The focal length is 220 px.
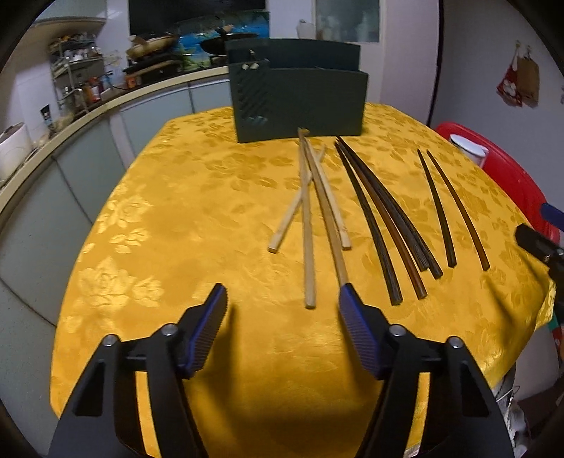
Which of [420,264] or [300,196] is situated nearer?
[420,264]

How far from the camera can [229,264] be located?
0.159 meters

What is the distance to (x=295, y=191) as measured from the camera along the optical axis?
218 millimetres

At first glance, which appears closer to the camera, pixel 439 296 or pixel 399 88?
pixel 439 296

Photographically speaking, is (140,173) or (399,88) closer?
(140,173)

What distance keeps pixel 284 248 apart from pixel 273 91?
0.226 meters

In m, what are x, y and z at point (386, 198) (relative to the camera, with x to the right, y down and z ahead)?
(0.107, -0.037, 0.201)

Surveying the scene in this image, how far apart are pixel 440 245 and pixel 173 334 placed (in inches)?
8.34

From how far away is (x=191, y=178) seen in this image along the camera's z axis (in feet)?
0.808

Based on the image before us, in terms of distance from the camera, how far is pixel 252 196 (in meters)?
0.215

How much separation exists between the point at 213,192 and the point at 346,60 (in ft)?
0.974

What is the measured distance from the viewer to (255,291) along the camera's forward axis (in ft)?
0.471

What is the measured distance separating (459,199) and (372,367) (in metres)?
0.262

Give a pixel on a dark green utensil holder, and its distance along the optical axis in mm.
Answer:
(300, 102), 273 mm

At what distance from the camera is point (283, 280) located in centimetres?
14.9

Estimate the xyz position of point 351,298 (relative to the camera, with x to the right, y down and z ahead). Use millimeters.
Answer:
(34, 31, 98)

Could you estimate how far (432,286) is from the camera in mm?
136

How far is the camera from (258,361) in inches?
4.36

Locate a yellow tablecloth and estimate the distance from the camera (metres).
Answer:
(169,218), 0.197 metres

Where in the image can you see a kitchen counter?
(71, 123)
